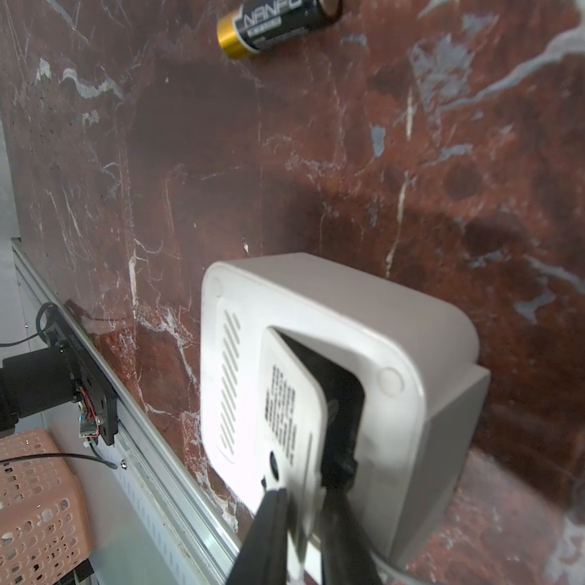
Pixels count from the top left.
Leave the rightmost of the two items and take the other. Which one gets taken, the battery at <267, 22> or the marble at <546, 160>?
Answer:
the battery
If you had to nudge the marble at <546, 160> out of the gripper's reach, which direction, left or right, in the camera frame would you nudge it?
Answer:
right
